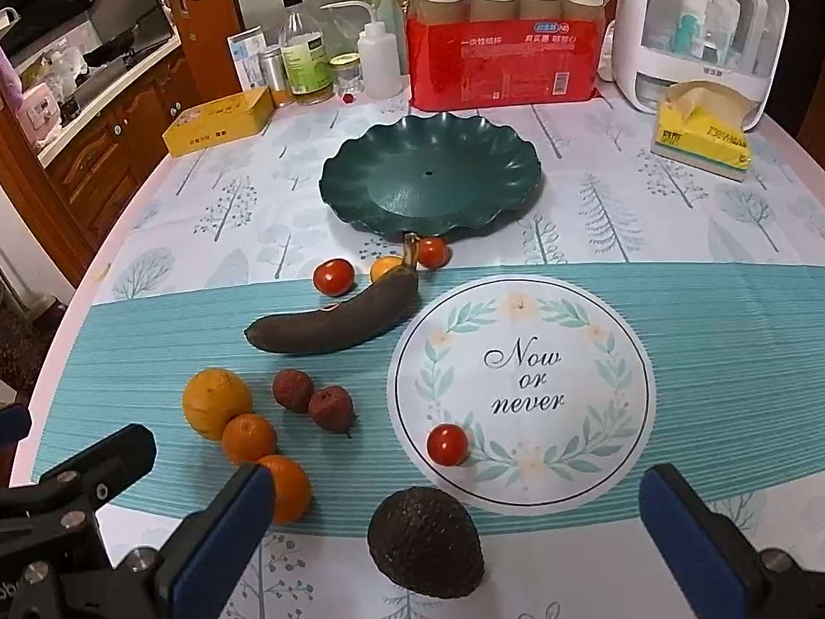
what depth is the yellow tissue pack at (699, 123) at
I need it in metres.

Around 0.444 metres

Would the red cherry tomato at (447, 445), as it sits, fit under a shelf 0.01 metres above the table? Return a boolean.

False

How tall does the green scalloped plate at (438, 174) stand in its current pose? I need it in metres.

Around 0.019 metres

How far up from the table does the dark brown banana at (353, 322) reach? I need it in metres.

Around 0.037 metres

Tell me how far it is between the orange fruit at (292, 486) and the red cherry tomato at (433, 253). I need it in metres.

Around 0.222 metres

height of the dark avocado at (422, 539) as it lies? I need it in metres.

Around 0.055 metres

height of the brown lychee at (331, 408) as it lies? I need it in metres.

Around 0.027 metres

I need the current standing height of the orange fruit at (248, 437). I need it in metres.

Around 0.034 metres

